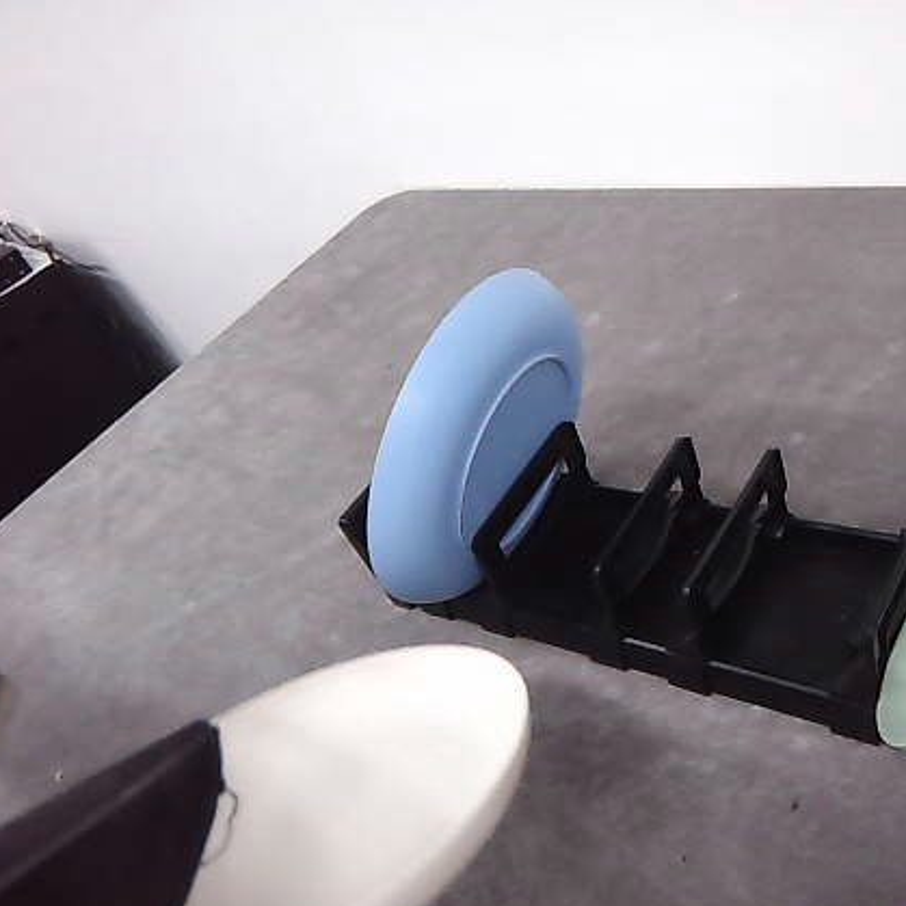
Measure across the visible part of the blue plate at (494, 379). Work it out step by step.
True size ≈ 18.3 cm
Edges: (381, 583), (554, 289)
Size in the image = sqrt((554 - 381)^2 + (583 - 289)^2) = 341 px
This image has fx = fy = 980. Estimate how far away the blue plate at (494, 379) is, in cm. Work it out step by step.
Depth = focal length * true size / size in the image = 980 * 18.3 / 341 = 52.6 cm
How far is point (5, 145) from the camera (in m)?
1.550
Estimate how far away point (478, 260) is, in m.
0.937
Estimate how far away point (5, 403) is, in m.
1.569
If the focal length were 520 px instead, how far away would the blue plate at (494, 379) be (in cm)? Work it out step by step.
Depth = focal length * true size / size in the image = 520 * 18.3 / 341 = 27.9 cm
